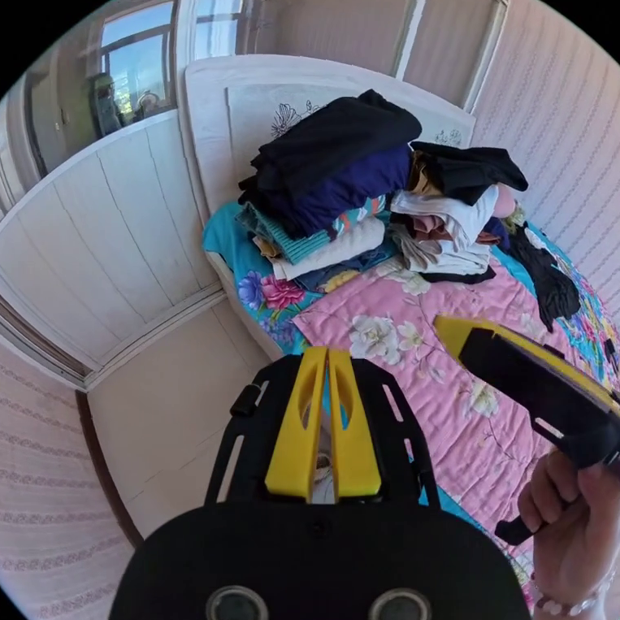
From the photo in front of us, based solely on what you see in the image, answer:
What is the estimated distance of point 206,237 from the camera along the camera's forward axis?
0.886 meters

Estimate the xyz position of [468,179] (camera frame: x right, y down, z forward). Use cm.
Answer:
(36.0, -32.7, 42.0)

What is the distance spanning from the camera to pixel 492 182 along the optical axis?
1.346 ft

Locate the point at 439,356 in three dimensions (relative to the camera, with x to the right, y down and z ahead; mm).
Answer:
(340, 113, 530)

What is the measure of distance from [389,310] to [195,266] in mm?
1142

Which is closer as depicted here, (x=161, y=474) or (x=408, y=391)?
(x=408, y=391)

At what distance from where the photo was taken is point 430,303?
64.1 cm

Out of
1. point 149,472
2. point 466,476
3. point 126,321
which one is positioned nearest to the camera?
point 466,476

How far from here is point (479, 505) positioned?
12.10 inches

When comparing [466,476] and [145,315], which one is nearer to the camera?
[466,476]

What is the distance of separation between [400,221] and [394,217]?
0.101ft

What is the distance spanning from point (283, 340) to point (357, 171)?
17.86 inches

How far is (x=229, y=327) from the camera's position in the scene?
1.395m

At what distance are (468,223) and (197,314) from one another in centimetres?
152.0

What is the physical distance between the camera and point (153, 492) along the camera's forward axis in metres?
0.783

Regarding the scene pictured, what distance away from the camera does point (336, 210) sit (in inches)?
19.11

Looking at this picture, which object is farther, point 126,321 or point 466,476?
point 126,321

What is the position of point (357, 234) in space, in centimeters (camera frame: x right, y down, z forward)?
(13.4, -22.0, 63.8)

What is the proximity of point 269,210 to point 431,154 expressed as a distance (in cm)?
42.7

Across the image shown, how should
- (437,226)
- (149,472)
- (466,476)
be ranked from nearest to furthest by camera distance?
(466,476) → (437,226) → (149,472)

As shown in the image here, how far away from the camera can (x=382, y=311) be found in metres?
0.596

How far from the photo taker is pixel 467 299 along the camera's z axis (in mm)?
666

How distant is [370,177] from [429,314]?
0.402 meters
